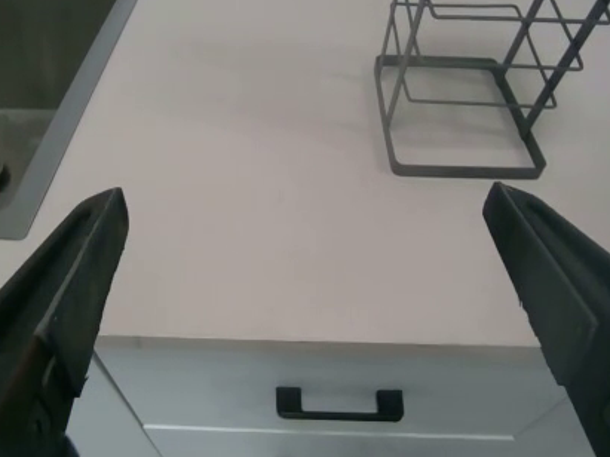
the spot at pixel (21, 364) distance from viewpoint:
7.1 centimeters.
distance camera to the rack near (497, 71):
42.4 centimeters.
farther of the spot at pixel (597, 149) and the spot at pixel (201, 316):
The spot at pixel (597, 149).
the spot at pixel (189, 316) camera range:
26.4 centimeters.
